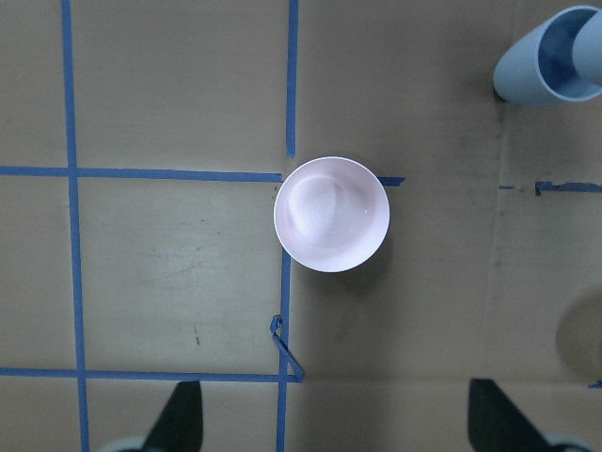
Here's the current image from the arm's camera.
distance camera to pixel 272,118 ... 0.475 m
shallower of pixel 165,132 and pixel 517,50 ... pixel 517,50
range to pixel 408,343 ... 0.517 m
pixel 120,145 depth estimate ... 0.477 m
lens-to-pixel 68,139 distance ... 0.475 m
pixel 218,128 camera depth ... 0.476 m
